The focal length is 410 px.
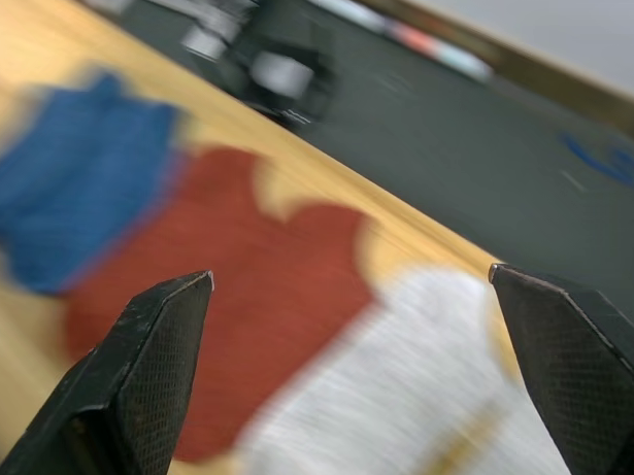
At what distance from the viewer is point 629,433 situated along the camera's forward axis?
0.059 metres

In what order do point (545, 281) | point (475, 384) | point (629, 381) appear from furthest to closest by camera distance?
1. point (475, 384)
2. point (545, 281)
3. point (629, 381)

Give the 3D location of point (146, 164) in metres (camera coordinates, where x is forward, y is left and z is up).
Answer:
(0.297, 0.124, 0.054)

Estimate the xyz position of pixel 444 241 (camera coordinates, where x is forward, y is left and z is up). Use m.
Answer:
(0.262, -0.083, -0.003)

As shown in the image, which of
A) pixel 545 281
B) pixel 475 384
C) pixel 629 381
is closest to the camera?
pixel 629 381

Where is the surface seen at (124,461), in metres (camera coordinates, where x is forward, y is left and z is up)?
(0.061, 0.029, -0.034)

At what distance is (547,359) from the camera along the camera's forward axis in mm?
79

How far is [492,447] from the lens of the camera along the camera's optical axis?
0.207 m

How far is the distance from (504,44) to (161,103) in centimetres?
96.0

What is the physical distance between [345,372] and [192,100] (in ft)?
0.780

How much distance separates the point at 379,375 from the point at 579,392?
6.61 inches

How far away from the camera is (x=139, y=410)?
0.064m

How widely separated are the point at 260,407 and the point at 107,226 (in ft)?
0.541

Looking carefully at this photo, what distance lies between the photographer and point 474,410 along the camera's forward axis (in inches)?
8.51

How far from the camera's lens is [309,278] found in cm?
25.5

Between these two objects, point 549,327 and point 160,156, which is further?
point 160,156

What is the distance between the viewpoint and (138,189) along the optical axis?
29.2 cm

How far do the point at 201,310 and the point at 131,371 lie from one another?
1.31 inches

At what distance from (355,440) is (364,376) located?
0.109ft

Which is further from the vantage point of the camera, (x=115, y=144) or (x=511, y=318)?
(x=115, y=144)

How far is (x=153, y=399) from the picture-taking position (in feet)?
0.225

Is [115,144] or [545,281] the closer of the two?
[545,281]

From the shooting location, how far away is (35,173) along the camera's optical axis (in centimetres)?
31.1
